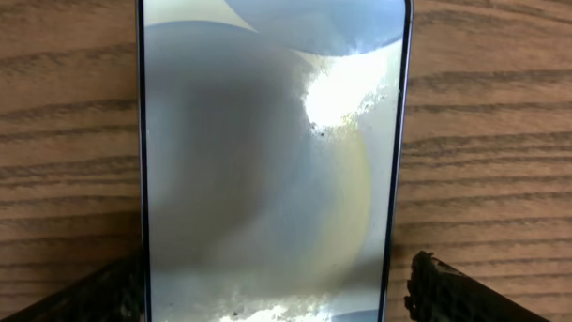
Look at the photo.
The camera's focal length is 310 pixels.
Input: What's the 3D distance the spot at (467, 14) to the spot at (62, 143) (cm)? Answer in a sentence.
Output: The Euclidean distance from the spot at (467, 14) to the spot at (62, 143) measures 13.1 centimeters.
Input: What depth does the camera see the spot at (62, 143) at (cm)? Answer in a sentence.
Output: From the lens, the spot at (62, 143) is about 8.9 centimeters away.
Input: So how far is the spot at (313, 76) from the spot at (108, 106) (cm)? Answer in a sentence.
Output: The distance from the spot at (313, 76) to the spot at (108, 106) is 6.1 centimeters.
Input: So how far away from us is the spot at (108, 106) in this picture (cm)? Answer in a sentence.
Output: Measured from the camera, the spot at (108, 106) is 8.9 centimeters away.
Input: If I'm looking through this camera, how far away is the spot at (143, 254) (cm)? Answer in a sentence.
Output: In camera coordinates, the spot at (143, 254) has a depth of 9.5 centimeters.
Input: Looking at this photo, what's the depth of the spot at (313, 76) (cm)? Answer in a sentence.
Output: The camera sees the spot at (313, 76) at a depth of 9.0 centimeters.
